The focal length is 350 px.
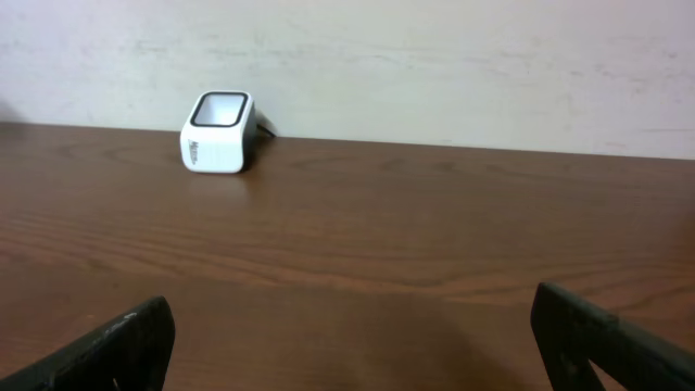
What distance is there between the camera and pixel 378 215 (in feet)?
1.399

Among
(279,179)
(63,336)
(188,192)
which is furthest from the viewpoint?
(279,179)

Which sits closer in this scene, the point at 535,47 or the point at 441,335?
the point at 441,335

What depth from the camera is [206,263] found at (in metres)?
0.350

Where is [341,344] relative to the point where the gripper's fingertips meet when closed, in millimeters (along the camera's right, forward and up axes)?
(-2, 180, -83)

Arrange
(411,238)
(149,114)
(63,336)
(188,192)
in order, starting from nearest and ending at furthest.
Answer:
(63,336) → (411,238) → (188,192) → (149,114)

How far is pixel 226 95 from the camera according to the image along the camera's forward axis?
54.4 centimetres

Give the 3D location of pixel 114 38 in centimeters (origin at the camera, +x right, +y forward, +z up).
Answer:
(-37.9, 57.5, 25.6)

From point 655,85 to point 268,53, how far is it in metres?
0.601

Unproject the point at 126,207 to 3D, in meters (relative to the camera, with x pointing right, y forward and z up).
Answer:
(-0.268, 0.431, -0.017)

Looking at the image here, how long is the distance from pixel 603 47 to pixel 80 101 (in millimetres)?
876

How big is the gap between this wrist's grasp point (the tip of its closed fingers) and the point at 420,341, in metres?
0.210

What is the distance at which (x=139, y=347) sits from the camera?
0.078 m

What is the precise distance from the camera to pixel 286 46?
556 mm

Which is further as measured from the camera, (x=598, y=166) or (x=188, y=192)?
(x=598, y=166)

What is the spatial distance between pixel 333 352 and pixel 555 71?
0.527 metres

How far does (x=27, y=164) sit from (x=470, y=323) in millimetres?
648

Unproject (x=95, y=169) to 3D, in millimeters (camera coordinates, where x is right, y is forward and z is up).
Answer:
(-369, 516, 35)

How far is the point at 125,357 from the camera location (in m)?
0.073

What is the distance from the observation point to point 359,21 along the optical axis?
0.527m

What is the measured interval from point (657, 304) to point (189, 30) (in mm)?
683

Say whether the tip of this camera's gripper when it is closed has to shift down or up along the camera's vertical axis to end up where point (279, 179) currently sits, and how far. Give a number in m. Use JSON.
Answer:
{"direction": "up", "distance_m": 0.055}

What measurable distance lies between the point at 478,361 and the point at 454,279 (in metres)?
0.085

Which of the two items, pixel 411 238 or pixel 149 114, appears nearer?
pixel 411 238

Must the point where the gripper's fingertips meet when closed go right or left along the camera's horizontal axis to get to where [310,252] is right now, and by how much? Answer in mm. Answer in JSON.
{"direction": "left", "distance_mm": 35}

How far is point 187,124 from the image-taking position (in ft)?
1.631

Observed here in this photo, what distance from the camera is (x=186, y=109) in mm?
627
